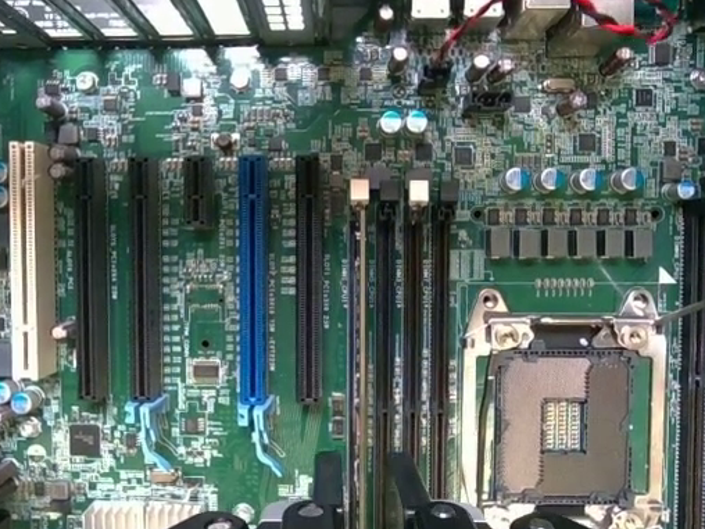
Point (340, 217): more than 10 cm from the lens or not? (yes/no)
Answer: yes
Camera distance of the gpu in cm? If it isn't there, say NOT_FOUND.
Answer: NOT_FOUND
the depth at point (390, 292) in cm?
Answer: 21 cm
